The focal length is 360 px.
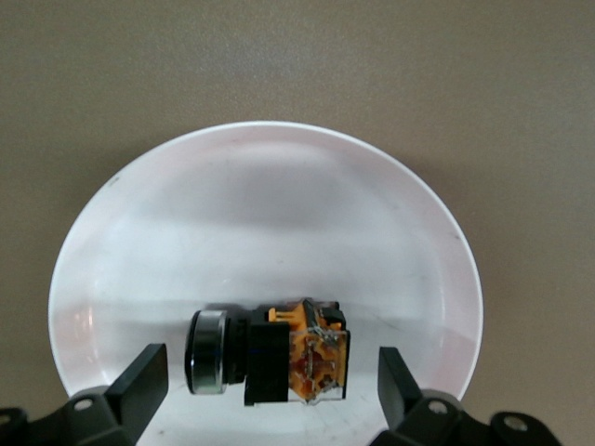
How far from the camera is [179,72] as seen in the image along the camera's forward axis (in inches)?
5.73

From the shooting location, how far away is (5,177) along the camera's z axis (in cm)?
15.2

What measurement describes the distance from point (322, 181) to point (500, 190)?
0.269ft

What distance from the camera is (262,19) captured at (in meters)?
0.14

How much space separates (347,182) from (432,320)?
0.255ft

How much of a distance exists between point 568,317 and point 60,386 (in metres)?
0.26

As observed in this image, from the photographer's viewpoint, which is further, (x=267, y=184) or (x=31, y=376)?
(x=31, y=376)

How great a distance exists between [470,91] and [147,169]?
136mm

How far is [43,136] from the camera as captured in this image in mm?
149

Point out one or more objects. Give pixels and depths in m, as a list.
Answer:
- orange switch (269, 361): 0.145 m
- white plate (269, 135): 0.139 m

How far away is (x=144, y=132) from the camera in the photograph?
5.93 inches

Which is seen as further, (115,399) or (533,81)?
(533,81)

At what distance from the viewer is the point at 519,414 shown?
0.320ft

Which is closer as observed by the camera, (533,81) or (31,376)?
(533,81)

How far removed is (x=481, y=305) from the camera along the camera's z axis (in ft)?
0.49

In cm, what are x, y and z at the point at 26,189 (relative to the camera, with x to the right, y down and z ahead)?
(-11.8, -1.5, 15.4)

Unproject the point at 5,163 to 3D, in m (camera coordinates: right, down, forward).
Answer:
(-0.125, -0.026, 0.151)

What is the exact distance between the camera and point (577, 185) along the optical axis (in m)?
0.16
